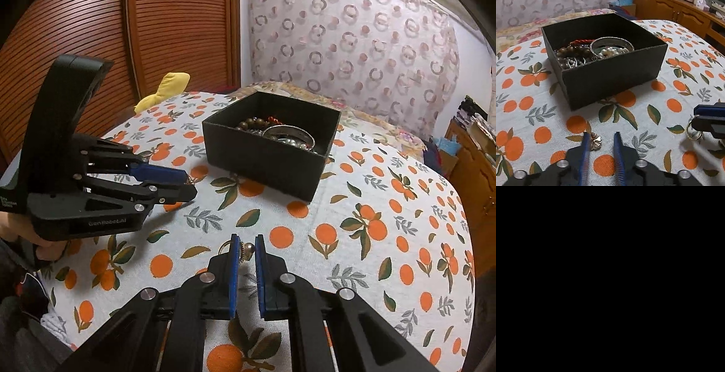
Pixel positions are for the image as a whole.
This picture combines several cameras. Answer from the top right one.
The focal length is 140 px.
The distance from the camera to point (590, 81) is 0.134 m.
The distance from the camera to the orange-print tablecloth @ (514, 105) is 0.151 m.
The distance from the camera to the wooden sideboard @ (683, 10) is 1.134 m.
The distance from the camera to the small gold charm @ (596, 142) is 0.130 m.
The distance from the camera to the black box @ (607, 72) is 0.139 m.
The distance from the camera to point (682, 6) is 1.124 m.
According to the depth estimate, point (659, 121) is 0.152 m from the camera.
